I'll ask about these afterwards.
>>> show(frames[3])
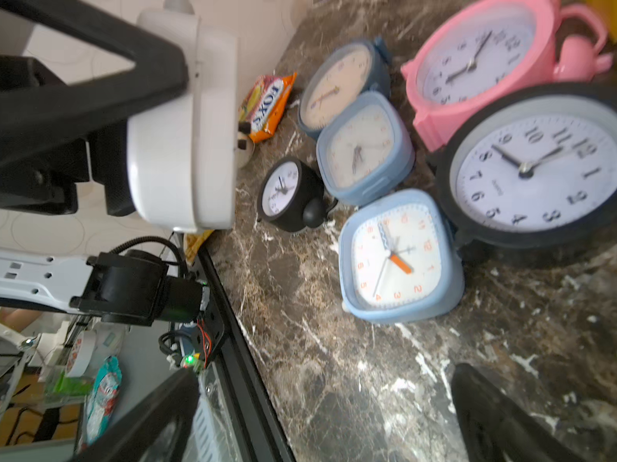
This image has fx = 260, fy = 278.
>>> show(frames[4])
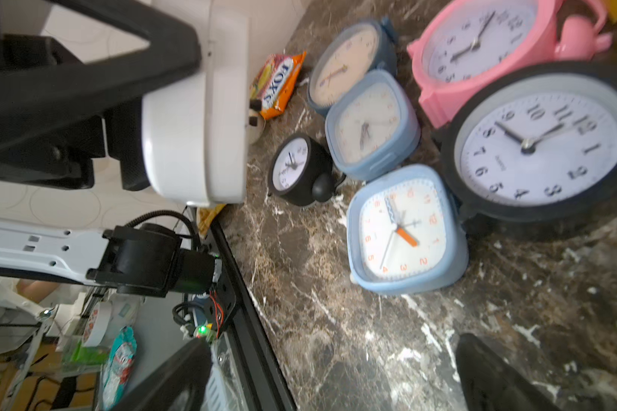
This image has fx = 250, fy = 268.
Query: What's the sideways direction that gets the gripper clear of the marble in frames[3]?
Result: left
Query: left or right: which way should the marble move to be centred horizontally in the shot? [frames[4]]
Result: left
